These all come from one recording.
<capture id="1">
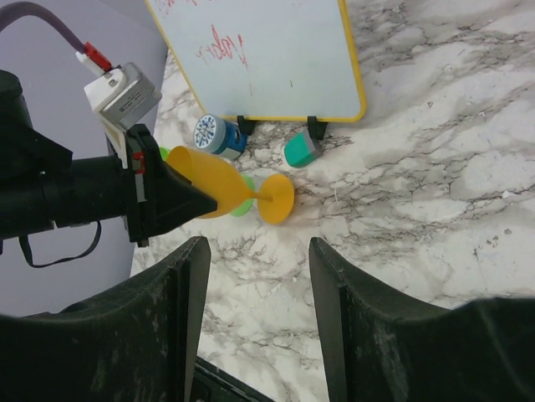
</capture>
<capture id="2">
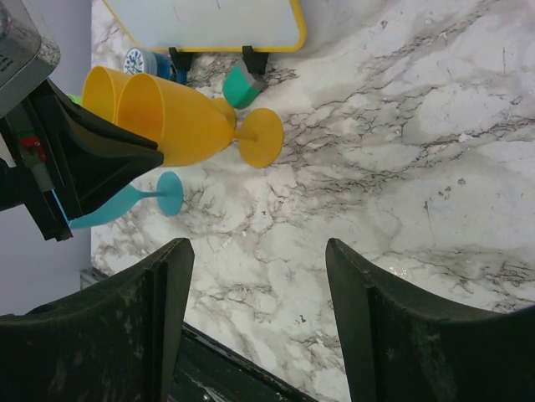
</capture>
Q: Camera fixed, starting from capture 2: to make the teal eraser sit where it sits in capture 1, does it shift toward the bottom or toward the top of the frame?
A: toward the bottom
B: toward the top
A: A
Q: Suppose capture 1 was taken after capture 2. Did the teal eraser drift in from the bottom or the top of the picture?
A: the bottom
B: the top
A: B
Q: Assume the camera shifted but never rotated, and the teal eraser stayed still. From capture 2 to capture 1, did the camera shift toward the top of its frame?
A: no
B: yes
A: B
